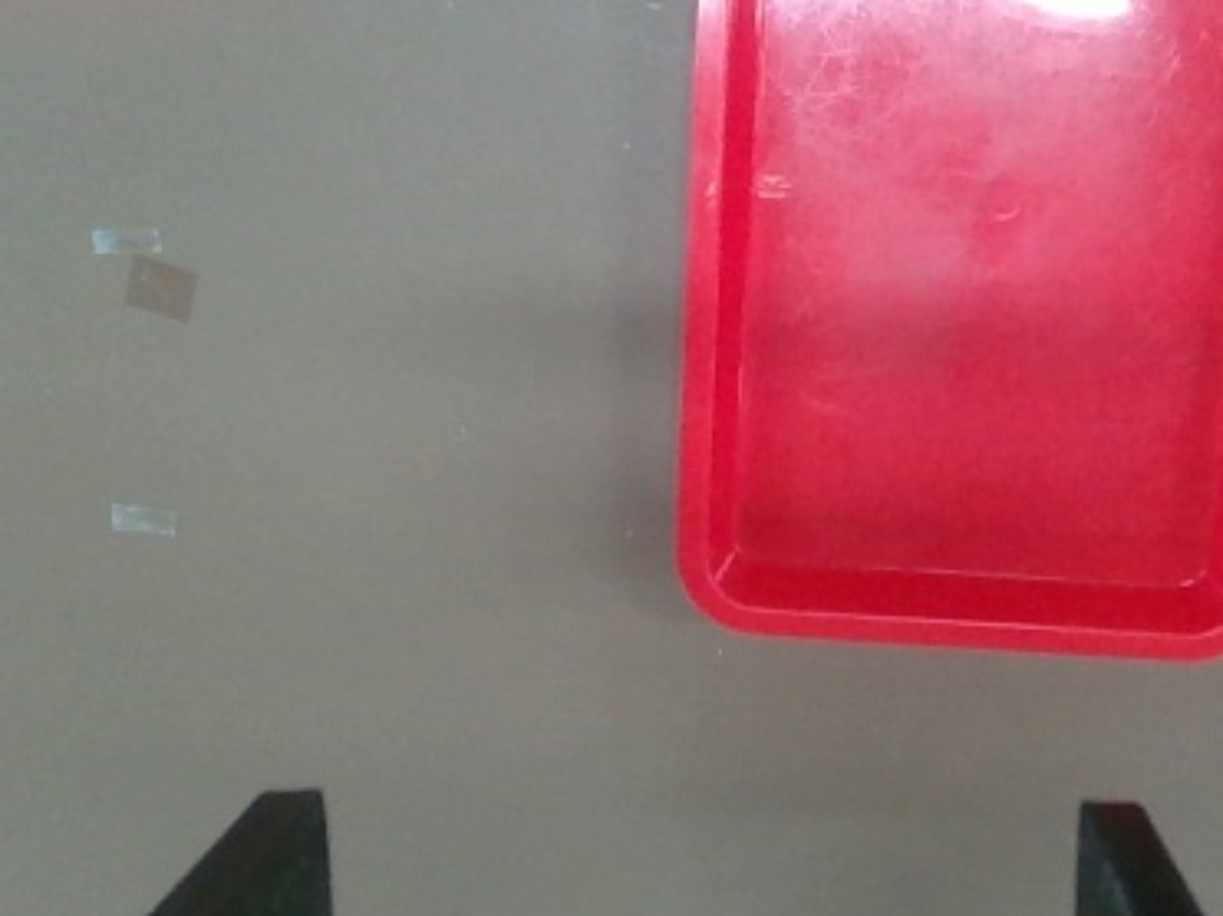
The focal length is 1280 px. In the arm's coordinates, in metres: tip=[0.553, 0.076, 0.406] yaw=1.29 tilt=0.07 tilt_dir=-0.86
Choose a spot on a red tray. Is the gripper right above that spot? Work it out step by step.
Red tray: pixel (1023, 103)
Spot straight below the gripper: (803, 336)
Offset right in the picture ≈ 0.094 m
Offset up in the picture ≈ 0.100 m
Picture right, in the arm's axes = (cos(yaw), sin(yaw)) = (cos(1.29), sin(1.29)) = (0.277, 0.961)
Picture up, in the arm's axes = (-sin(yaw), cos(yaw)) = (-0.961, 0.277)
Move = offset right × picture right + offset up × picture up = 0.094 × (0.277, 0.961) + 0.100 × (-0.961, 0.277) = (-0.070, 0.118) m
New position = tip + move = (0.553, 0.076) + (-0.070, 0.118) = (0.483, 0.194) m
Length of the move = √((-0.070)² + 0.118²) = 0.137 m
Lined up (within 0.02 m)? 0.137 ≥ 0.02, so no
